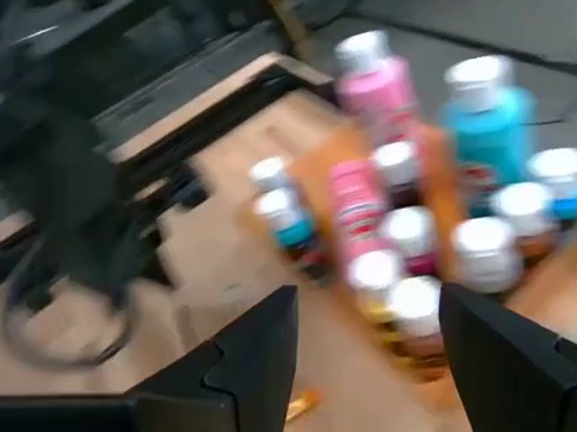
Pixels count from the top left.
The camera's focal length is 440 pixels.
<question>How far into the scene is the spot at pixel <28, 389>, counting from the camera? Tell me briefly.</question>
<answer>Around 46.1 cm.</answer>
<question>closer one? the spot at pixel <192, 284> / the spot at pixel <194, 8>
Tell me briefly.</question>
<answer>The spot at pixel <192, 284>, by the look of it.</answer>
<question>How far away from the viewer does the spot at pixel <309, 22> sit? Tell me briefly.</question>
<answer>Roughly 301.2 cm.</answer>
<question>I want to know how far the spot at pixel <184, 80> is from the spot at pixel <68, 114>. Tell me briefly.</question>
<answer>My estimate is 318.1 cm.</answer>
